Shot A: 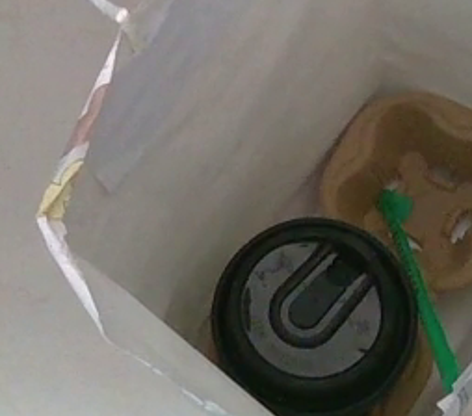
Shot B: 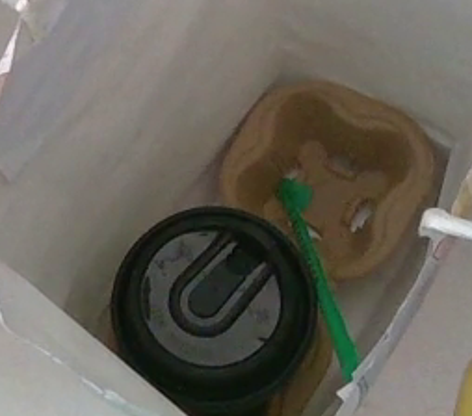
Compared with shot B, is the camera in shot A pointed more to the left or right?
Left.
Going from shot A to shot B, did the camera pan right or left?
Right.
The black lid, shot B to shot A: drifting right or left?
Right.
